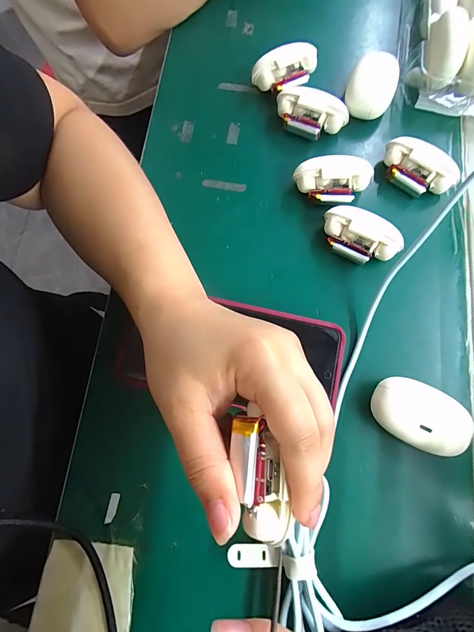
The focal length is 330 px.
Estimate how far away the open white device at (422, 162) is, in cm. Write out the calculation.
Edges: (385, 165), (457, 165)
Real size: about 6.4 cm
Apparent size = 457 - 385 = 72 px
Distance = focal length * real size / apparent size = 330 * 6.4 / 72 = 29.3 cm
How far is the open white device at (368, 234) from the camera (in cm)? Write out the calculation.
Edges: (324, 213), (400, 251)
Real size: about 7.0 cm
Apparent size = sqrt((400 - 324)^2 + (251 - 213)^2) = 85 px
Distance = focal length * real size / apparent size = 330 * 7.0 / 85 = 27.2 cm
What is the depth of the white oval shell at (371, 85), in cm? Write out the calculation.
Edges: (386, 51), (358, 119)
Real size: about 6.7 cm
Apparent size = sqrt((386 - 358)^2 + (119 - 51)^2) = 74 px
Distance = focal length * real size / apparent size = 330 * 6.7 / 74 = 29.9 cm
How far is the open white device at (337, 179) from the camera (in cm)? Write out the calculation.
Edges: (292, 178), (372, 178)
Real size: about 7.0 cm
Apparent size = 372 - 292 = 80 px
Distance = focal length * real size / apparent size = 330 * 7.0 / 80 = 28.9 cm
